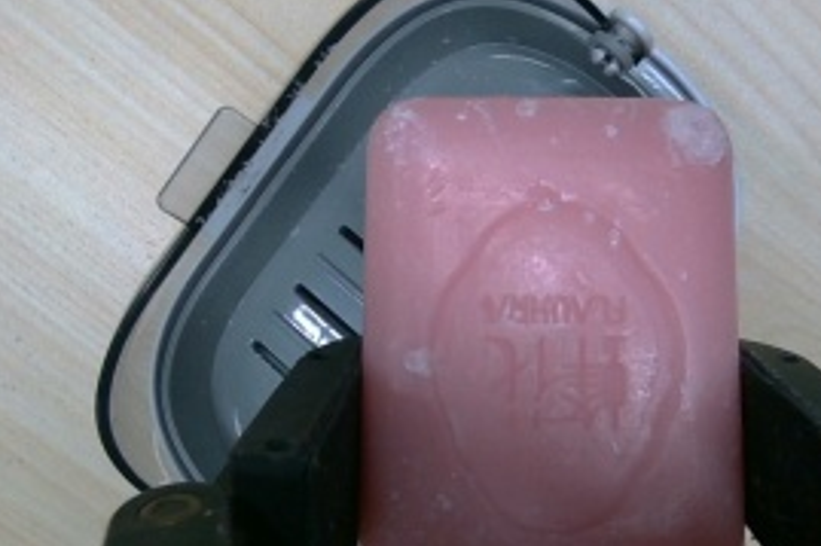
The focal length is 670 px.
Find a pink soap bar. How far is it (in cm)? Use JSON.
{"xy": [553, 501], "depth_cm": 8.6}
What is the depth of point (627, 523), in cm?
8.6
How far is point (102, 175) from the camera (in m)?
0.165
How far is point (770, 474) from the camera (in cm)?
8.4
